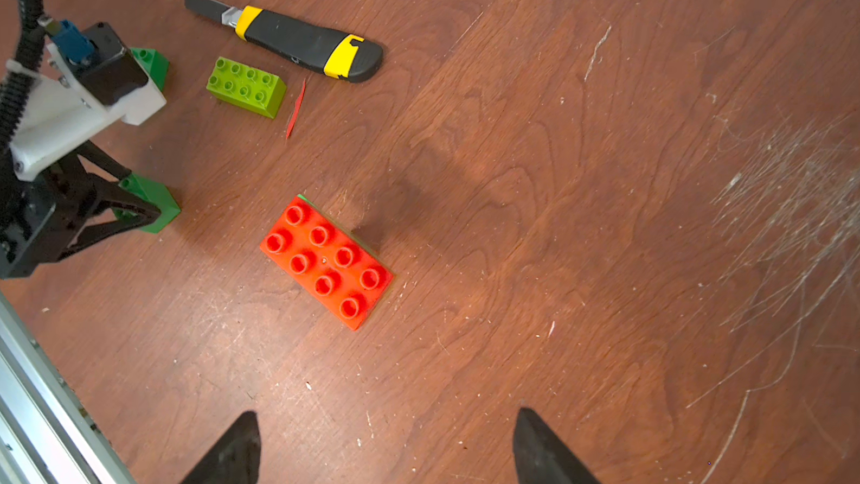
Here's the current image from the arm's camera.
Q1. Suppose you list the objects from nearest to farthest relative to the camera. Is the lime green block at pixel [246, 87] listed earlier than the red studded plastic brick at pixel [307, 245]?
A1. no

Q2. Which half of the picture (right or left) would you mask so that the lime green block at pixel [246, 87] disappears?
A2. left

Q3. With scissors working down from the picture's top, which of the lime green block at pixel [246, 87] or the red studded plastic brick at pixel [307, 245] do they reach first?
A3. the lime green block

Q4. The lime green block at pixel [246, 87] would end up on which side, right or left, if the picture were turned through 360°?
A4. left

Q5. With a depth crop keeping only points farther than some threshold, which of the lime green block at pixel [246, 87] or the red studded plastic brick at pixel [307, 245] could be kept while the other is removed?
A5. the lime green block

